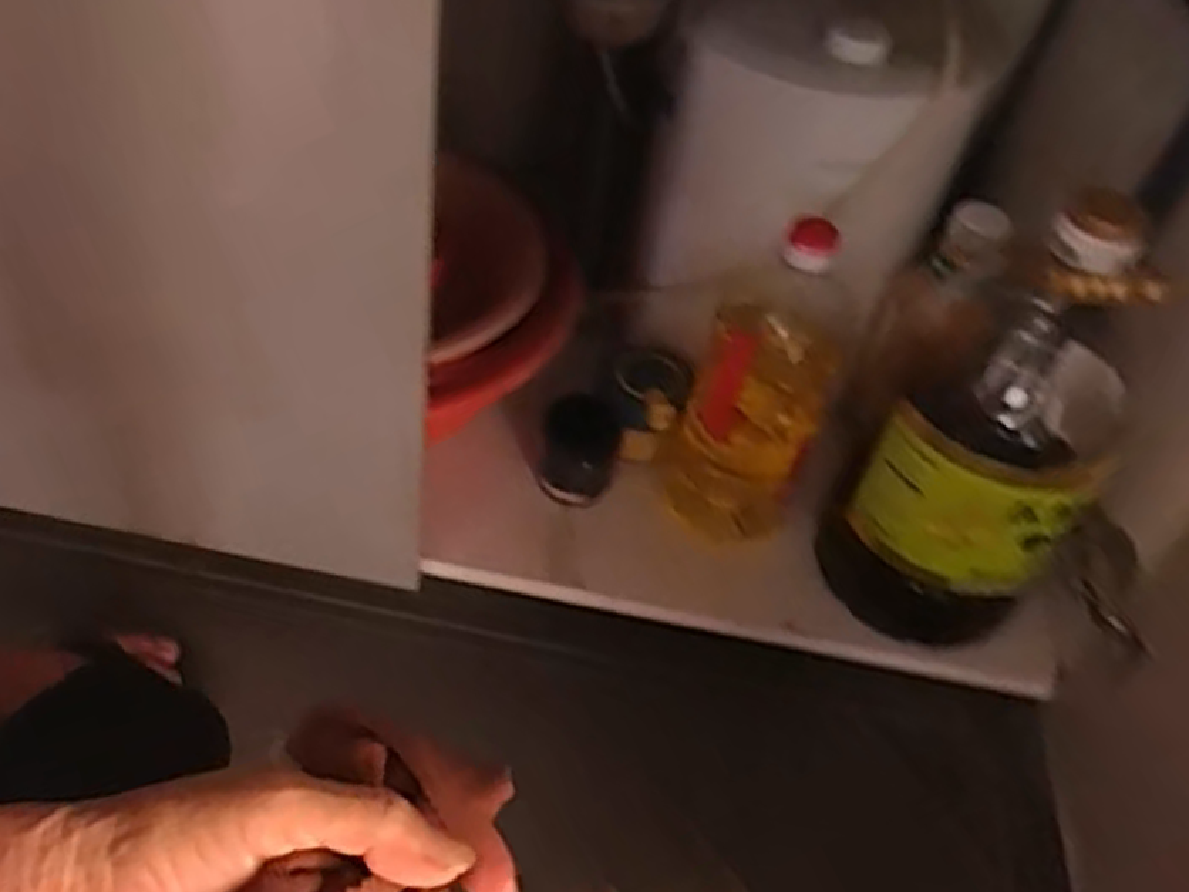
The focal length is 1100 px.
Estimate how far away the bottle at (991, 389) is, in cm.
74.3
